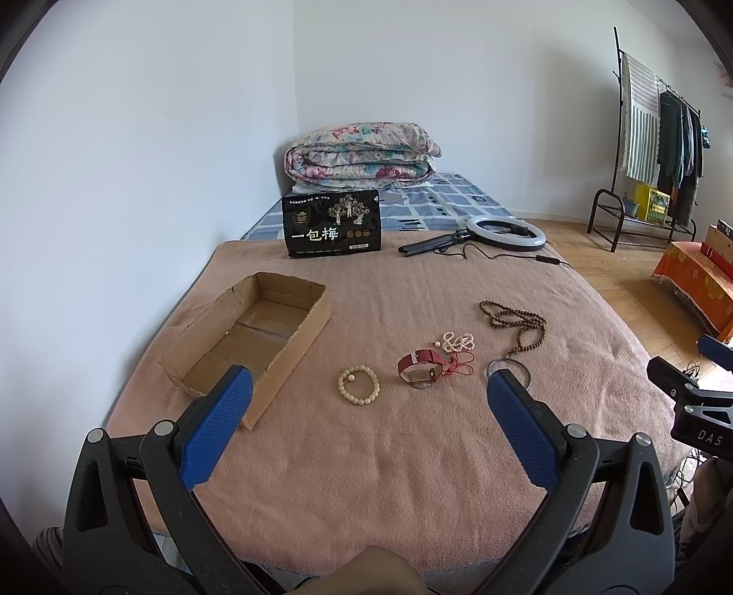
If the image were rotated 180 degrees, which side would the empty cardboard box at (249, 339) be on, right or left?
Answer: Right.
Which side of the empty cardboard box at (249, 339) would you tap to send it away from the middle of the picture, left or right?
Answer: Right.
